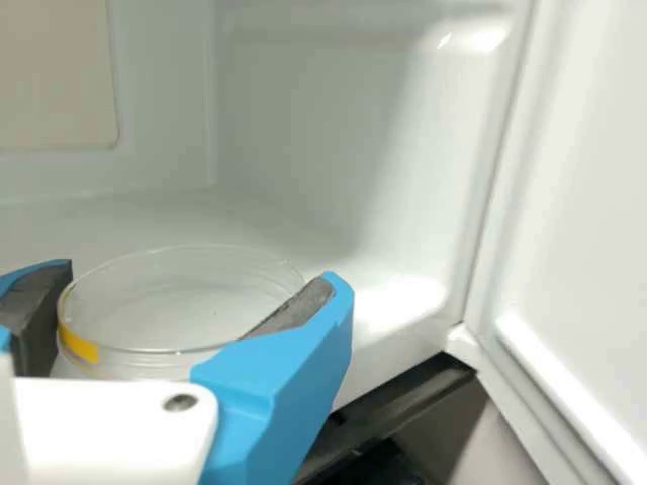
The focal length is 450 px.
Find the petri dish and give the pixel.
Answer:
(183, 304)

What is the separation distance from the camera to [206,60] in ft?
1.224
